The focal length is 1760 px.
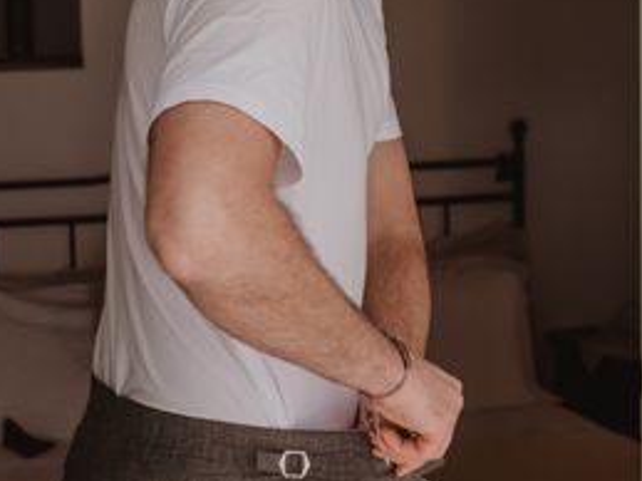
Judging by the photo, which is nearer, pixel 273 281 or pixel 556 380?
pixel 273 281

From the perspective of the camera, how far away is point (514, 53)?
4.31 meters

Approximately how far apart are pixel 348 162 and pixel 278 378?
0.71 ft

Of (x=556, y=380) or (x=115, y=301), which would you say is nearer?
(x=115, y=301)

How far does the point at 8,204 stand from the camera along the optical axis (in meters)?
3.90

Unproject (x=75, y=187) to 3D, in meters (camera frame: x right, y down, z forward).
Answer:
(-0.55, -0.12, 3.92)

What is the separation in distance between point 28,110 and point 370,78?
2263 mm

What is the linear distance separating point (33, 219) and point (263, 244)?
2.47 metres

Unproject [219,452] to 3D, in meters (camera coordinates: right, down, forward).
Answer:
(-0.09, 0.20, 1.63)

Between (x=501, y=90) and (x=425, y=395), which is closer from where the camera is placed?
(x=425, y=395)

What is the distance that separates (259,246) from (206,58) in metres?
0.17

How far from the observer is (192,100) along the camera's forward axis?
58.3 inches

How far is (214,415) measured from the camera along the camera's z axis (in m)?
1.65

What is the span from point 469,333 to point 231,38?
2.49 m

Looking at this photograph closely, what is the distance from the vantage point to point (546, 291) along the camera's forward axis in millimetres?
4453

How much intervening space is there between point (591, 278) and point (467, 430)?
92 cm

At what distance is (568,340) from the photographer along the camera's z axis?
14.1 feet

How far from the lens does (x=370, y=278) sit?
1.83 m

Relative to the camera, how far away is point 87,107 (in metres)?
3.91

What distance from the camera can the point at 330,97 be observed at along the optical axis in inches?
64.8

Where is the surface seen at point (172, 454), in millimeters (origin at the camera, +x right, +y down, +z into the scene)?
(-139, 200, 1645)
